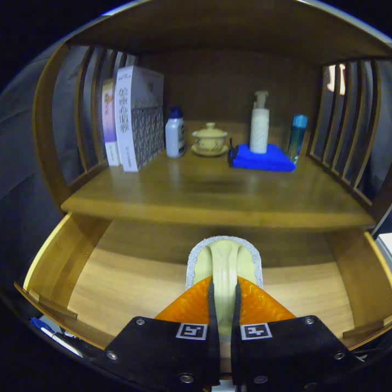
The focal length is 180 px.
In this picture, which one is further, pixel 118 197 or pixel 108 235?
pixel 108 235

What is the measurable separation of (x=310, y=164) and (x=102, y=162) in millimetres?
505

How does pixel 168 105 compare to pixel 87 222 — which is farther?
pixel 168 105

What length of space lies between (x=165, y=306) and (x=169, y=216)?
158 mm

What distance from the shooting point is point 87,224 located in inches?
11.67

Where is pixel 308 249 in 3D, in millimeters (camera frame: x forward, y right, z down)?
(288, 221, 121)

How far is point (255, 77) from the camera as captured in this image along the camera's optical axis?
14.01 inches

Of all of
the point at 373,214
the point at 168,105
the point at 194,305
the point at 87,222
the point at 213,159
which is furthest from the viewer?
the point at 168,105

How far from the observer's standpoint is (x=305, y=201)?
241 millimetres

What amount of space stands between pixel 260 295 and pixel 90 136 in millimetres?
404

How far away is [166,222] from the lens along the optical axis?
224 millimetres

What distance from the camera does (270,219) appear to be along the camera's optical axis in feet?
0.69

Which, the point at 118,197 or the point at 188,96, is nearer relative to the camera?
the point at 118,197

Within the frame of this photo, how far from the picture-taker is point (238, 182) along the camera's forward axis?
0.30m

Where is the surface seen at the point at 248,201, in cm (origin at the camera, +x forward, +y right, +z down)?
(24.9, 7.5, 0.9)

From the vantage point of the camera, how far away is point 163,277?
26.2cm

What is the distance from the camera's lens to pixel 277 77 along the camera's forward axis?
341 millimetres

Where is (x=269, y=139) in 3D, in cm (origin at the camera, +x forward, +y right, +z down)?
(45.4, 20.4, -19.0)

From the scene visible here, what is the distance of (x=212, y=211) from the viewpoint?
233 millimetres

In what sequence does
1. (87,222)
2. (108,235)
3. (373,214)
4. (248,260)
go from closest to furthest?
(248,260), (373,214), (87,222), (108,235)

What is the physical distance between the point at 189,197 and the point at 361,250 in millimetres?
303

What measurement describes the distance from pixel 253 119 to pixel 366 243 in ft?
1.24

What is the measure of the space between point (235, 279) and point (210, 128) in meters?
0.37
